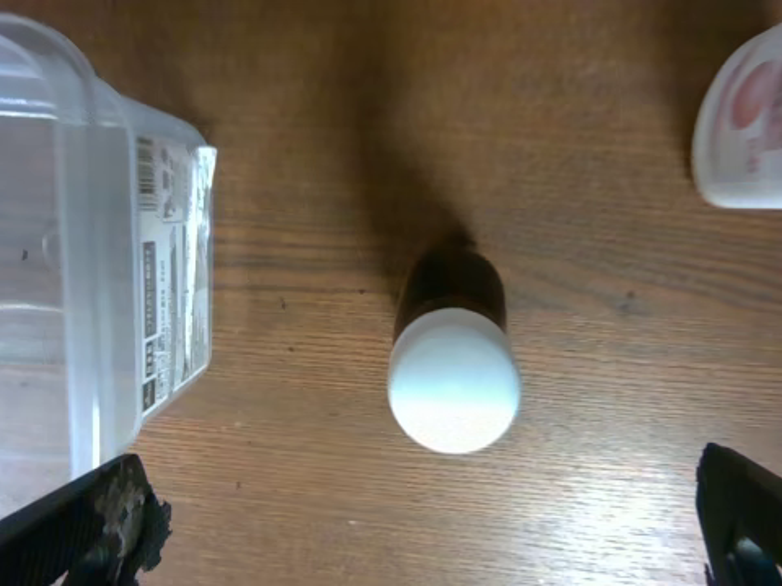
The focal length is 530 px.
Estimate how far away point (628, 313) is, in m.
0.221
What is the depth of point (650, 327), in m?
0.221
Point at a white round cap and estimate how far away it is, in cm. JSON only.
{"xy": [456, 384], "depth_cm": 11.2}
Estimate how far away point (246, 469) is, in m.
0.245
